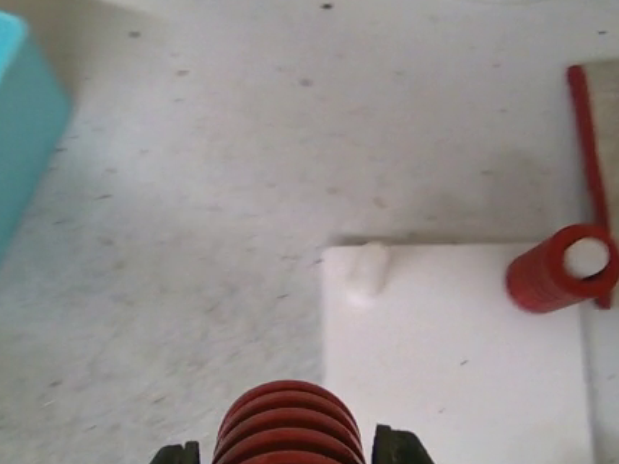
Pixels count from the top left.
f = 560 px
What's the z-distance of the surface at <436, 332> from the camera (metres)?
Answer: 0.267 metres
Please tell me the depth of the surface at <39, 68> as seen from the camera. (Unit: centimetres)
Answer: 26.7 centimetres
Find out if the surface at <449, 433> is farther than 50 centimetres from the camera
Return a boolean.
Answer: false
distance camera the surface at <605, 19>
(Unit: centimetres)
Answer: 32.6 centimetres
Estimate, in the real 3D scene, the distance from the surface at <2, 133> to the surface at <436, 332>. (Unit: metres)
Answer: 0.224 metres
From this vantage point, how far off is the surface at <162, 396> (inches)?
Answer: 10.7 inches
